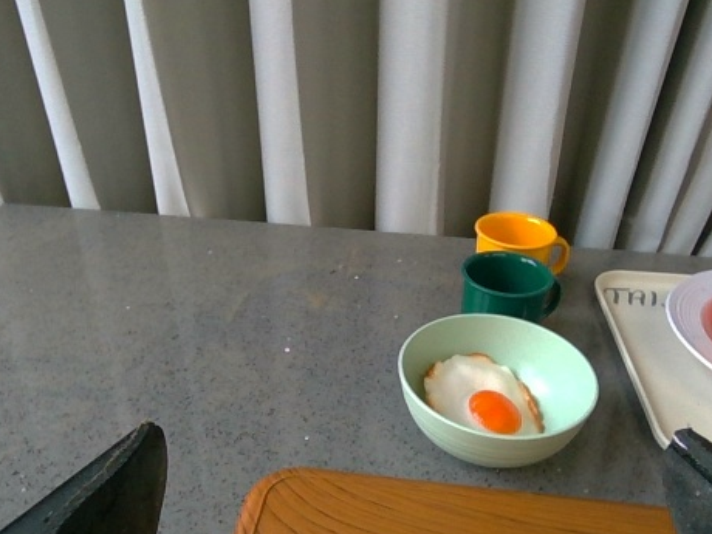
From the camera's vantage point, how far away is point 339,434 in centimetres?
41.9

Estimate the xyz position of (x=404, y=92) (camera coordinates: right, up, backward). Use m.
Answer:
(0.048, 0.172, -0.626)

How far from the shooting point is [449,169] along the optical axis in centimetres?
67.4

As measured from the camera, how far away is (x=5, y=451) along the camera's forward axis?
0.402m

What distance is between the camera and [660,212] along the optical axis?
2.175 ft

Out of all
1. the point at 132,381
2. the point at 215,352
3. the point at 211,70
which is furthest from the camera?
the point at 211,70

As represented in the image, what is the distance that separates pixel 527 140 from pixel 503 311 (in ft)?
0.785

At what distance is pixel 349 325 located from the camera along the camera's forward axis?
0.541m

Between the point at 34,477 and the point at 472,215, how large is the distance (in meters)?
0.518

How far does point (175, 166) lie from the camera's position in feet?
2.256

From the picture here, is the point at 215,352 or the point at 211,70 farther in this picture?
the point at 211,70

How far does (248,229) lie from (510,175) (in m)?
0.295

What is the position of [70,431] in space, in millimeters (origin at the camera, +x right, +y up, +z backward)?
(-198, -114, -418)

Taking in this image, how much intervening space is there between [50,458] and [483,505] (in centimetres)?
28.0

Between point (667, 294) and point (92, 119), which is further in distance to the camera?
point (92, 119)

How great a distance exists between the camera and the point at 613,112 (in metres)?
0.621

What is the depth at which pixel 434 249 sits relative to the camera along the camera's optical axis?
673mm

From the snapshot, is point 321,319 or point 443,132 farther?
point 443,132

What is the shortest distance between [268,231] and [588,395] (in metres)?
0.424

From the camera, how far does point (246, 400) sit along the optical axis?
450 millimetres

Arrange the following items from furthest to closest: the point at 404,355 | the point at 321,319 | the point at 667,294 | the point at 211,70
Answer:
1. the point at 211,70
2. the point at 667,294
3. the point at 321,319
4. the point at 404,355

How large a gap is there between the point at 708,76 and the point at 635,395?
1.027ft

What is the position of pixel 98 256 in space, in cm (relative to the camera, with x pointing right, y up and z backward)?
(-27.2, 1.1, -65.1)
